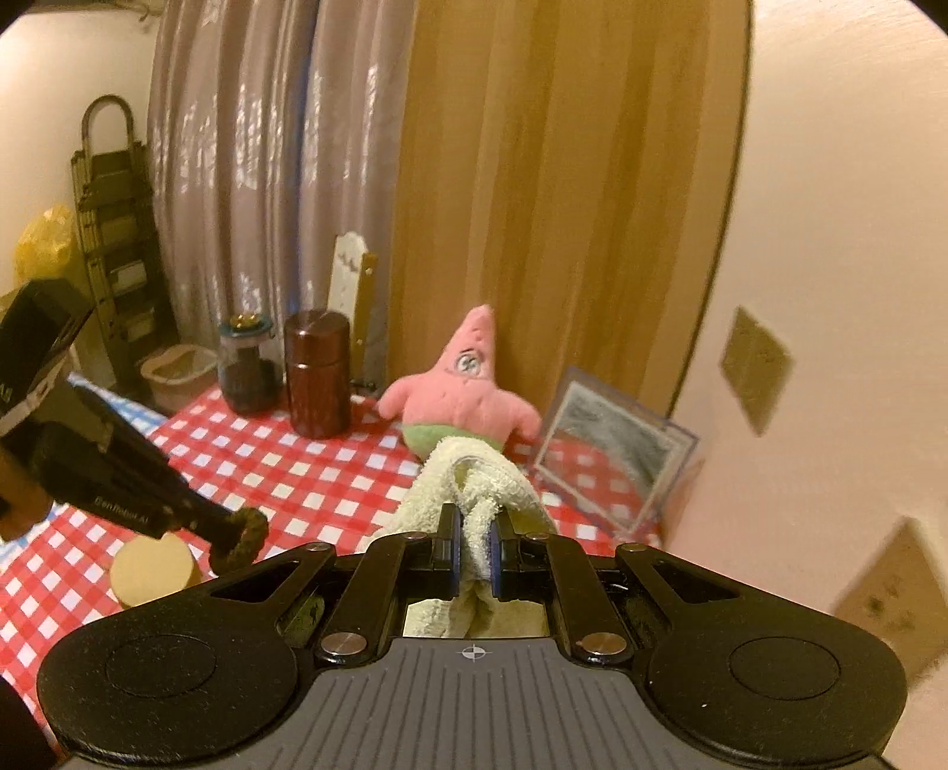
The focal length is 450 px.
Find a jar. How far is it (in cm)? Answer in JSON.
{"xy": [314, 335], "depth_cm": 62.0}
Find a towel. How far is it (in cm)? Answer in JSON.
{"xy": [468, 474], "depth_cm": 13.2}
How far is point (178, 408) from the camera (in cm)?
171.0
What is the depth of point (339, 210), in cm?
150.9
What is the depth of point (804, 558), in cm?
23.8
